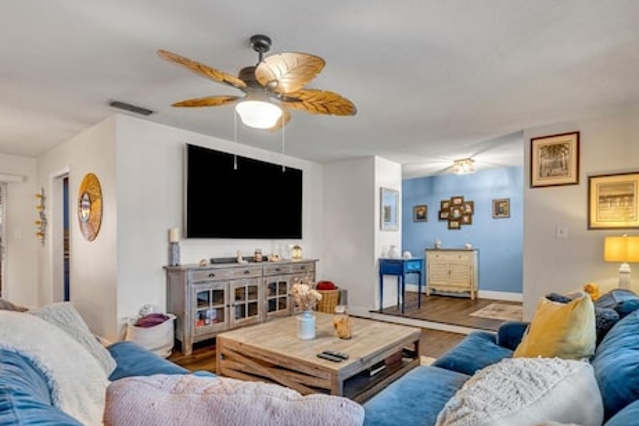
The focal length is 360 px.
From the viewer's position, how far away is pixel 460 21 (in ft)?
6.45

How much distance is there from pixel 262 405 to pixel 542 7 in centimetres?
216

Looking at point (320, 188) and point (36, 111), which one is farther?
point (320, 188)

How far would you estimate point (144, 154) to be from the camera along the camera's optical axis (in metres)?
3.69

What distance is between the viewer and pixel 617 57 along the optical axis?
2308 mm

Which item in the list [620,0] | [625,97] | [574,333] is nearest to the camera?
[574,333]

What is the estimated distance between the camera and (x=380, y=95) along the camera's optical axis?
116 inches

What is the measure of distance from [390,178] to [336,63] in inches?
126

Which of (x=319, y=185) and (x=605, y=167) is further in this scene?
(x=319, y=185)

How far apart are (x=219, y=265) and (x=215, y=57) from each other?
2.22 meters

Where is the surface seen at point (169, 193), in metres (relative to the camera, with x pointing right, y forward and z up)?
(-1.56, 3.90, 0.19)

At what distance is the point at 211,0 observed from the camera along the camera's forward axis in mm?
1837

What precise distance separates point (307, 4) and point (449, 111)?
6.19 ft

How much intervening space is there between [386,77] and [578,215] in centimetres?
232

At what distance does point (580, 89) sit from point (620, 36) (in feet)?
2.44

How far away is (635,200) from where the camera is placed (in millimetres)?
3119

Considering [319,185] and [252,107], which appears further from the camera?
[319,185]

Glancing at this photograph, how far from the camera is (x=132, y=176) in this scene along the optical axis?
3.58m

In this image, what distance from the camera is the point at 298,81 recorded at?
198 cm

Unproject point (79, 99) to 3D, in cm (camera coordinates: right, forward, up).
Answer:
(-194, 311, 91)

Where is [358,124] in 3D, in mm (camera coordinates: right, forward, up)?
(395, 3698, 866)

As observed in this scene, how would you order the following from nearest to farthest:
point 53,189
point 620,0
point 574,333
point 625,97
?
point 574,333
point 620,0
point 625,97
point 53,189

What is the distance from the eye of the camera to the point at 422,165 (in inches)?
226
